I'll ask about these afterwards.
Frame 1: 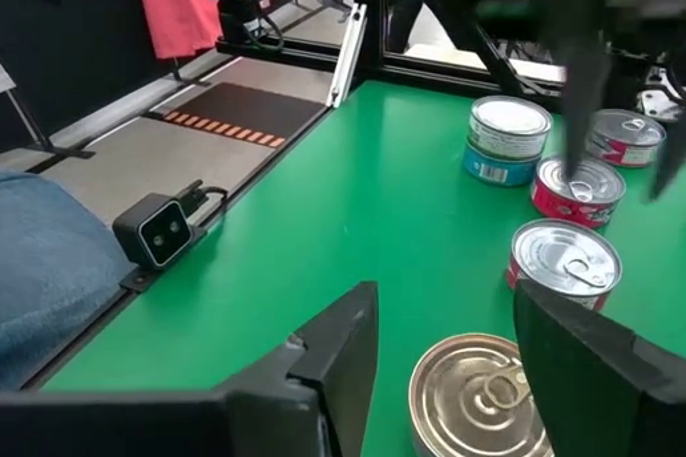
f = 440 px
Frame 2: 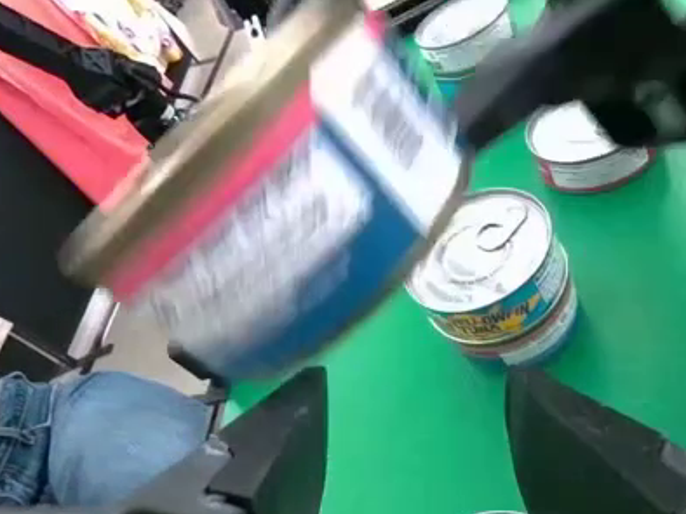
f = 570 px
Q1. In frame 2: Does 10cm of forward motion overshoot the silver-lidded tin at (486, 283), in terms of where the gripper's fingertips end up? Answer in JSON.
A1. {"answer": false}

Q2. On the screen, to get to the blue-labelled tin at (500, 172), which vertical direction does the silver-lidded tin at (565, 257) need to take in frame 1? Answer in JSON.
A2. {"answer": "up"}

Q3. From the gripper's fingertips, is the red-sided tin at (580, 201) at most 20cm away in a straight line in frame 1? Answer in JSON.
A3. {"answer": false}

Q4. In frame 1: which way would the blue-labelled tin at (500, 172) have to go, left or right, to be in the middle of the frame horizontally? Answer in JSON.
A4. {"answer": "left"}

